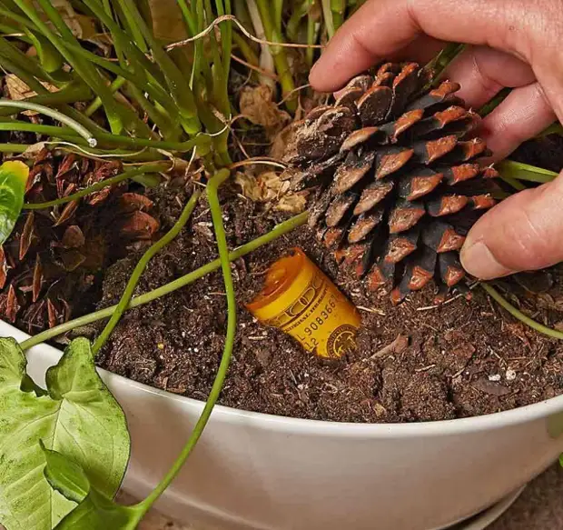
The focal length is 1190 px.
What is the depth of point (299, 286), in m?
0.44
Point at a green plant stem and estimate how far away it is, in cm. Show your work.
Position in the image: (225, 352)
Edges: (146, 510), (228, 172)
Size in pixels = √((228 - 146)² + (510 - 172)²) = 348 px
Actual size ≈ 11.5 cm
Distance from the camera = focal length × actual size / size in pixels = 1190 × 11.5 / 348 = 39.3 cm
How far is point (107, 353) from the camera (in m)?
0.44
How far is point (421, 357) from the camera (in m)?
0.43
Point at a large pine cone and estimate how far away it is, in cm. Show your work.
Position in the image: (392, 177)
Edges: (370, 75), (418, 288)
Size in pixels = √((418 - 370)² + (288 - 75)²) = 218 px
Actual size ≈ 7.5 cm
Distance from the camera = focal length × actual size / size in pixels = 1190 × 7.5 / 218 = 40.9 cm
